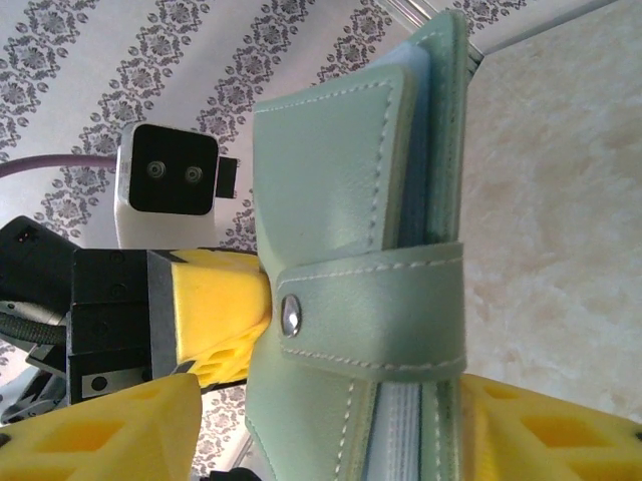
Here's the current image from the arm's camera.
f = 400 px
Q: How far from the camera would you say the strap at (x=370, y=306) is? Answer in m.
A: 0.072 m
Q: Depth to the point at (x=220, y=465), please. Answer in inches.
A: 29.9 in
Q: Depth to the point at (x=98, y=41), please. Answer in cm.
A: 59.2 cm
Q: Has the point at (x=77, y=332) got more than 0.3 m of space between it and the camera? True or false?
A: false
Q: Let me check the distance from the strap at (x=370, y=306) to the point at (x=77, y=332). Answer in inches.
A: 5.7 in
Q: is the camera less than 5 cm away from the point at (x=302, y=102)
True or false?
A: false
